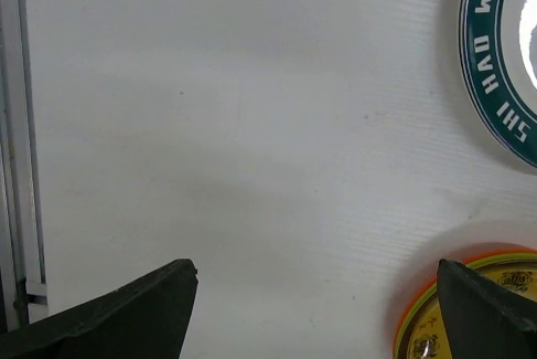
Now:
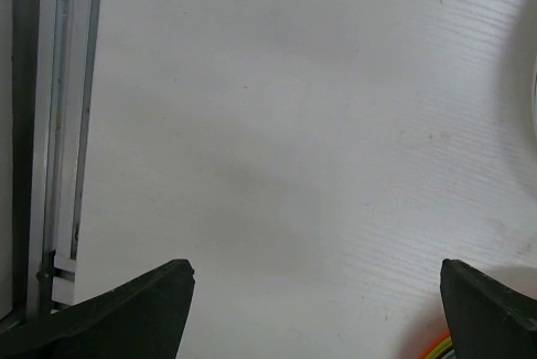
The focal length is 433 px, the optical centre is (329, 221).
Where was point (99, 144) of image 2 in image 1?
[51, 167]
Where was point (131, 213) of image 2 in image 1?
[93, 231]
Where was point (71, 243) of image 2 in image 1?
[39, 268]
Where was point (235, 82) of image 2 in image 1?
[171, 90]
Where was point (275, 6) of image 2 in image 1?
[197, 11]
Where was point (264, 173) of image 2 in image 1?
[214, 174]
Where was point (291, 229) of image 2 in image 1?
[249, 224]
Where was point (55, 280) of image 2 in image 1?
[30, 306]
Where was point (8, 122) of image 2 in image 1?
out of view
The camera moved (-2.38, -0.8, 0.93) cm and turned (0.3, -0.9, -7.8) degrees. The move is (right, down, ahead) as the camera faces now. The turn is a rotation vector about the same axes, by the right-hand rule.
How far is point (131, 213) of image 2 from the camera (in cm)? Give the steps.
Same point in image 1: (93, 231)
Lens distortion: small
Without the rotation = (93, 231) rotated by (-0.3, 0.9, 7.8) degrees = (102, 202)
Shift in x = 102 - 131 = -29 px
Pixels from centre = 102 - 329 = -227 px
Depth = (focal length × move right - pixels from centre × move ahead) / shift = (433 × (-2.38) - (-227) × 0.93) / (-29) = (-1030.54 - (-211.11)) / (-29) = -819.43 / (-29) = 28.3 cm
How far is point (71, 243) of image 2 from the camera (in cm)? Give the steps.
Same point in image 1: (39, 268)
Lens distortion: small
Without the rotation = (39, 268) rotated by (-0.3, 0.9, 7.8) degrees = (45, 231)
Shift in x = 45 - 71 = -26 px
Pixels from centre = 45 - 329 = -284 px
Depth = (focal length × move right - pixels from centre × move ahead) / shift = (433 × (-2.38) - (-284) × 0.93) / (-26) = (-1030.54 - (-264.12)) / (-26) = -766.42 / (-26) = 29.5 cm
